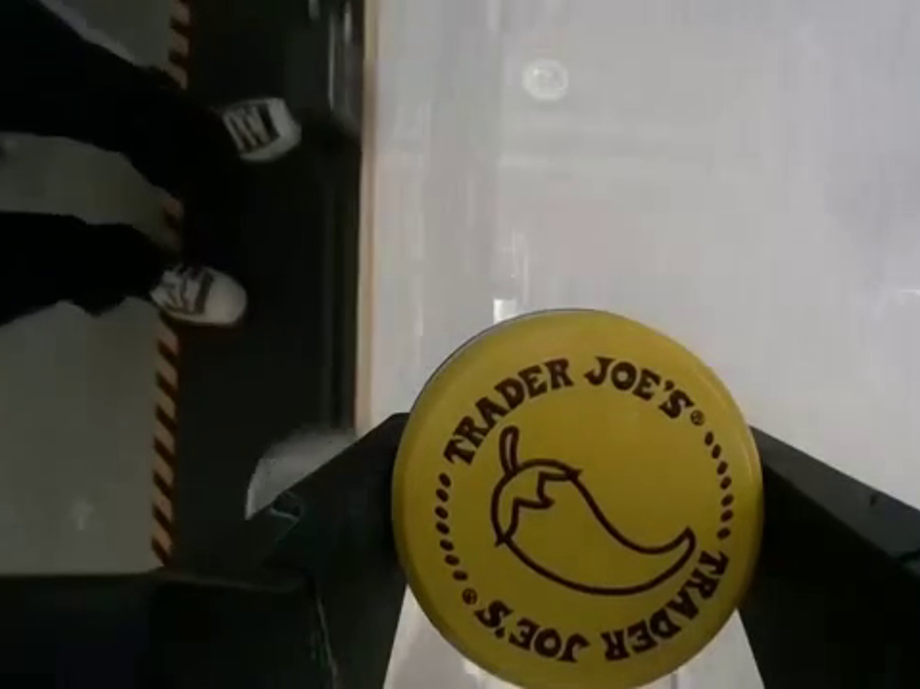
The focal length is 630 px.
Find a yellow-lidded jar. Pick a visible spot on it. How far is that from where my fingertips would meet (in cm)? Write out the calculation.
Where the fingertips would meet: pixel (572, 447), depth: about 10.9 cm
Yellow-lidded jar: pixel (573, 501), depth: about 7.7 cm
Ahead = object depth - fingertip depth = 7.7 - 10.9 = -3.2 cm
Right of the fingertips: about -0.3 cm
Down from the fingertips: about 0.1 cm
Distance = sqrt(ahead^2 + right^2 + down^2) = sqrt((-3.2)^2 + (-0.3)^2 + 0.1^2) = 3.2 cm
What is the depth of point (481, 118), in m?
0.353
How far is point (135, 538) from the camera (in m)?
1.193
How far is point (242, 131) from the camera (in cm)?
115.5
